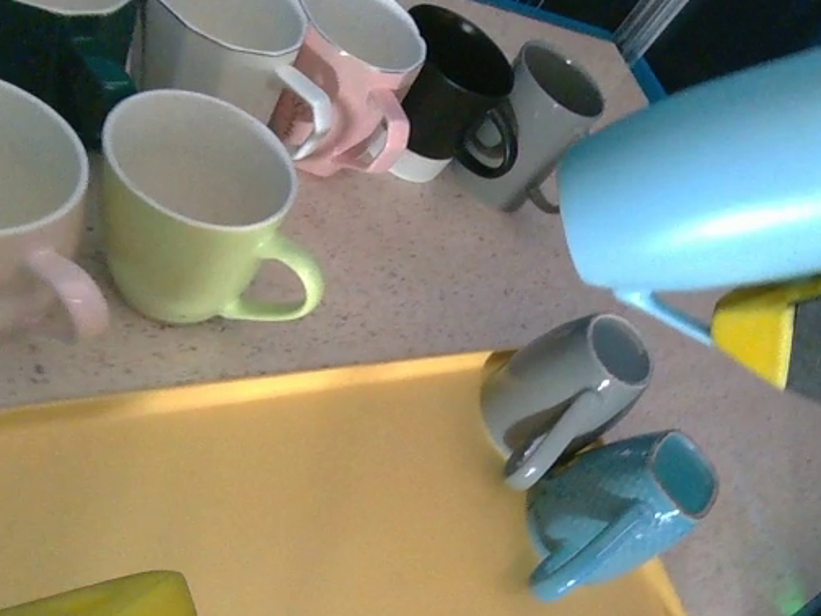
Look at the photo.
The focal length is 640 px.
Prompt: Trimming the picture strip by strip from its bottom, does the grey mug at (564, 387) survive longer than the teal mug at (621, 509)?
Response: yes

Prompt: In a left-right flipped copy of this image, is the gripper to the right or left of the teal mug at (621, 509)?
Response: right

